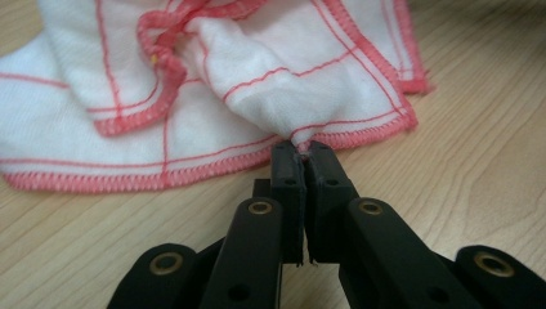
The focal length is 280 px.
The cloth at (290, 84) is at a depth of 4.1 in.
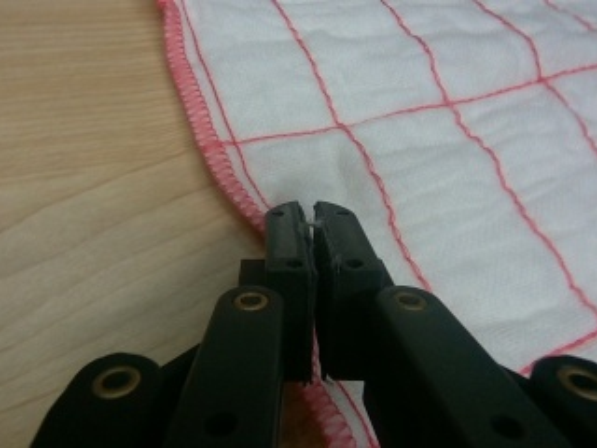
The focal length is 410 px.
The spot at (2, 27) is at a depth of 5.0 in.
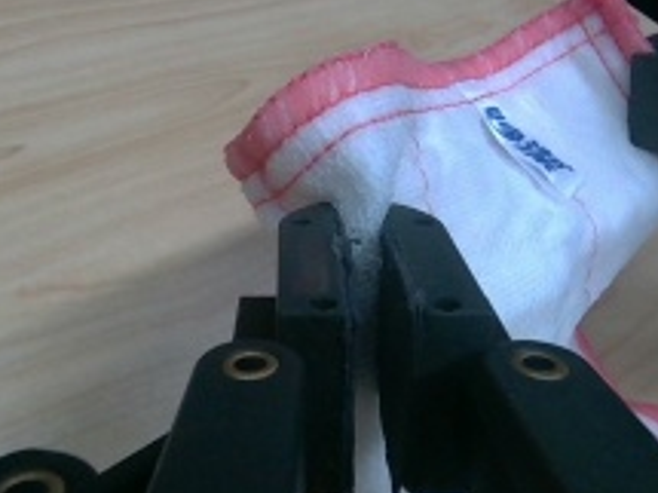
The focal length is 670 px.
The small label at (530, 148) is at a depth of 5.6 in.
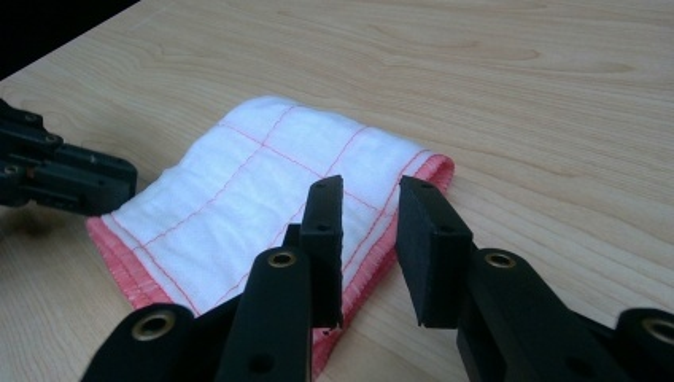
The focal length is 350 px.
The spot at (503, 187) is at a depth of 6.7 in.
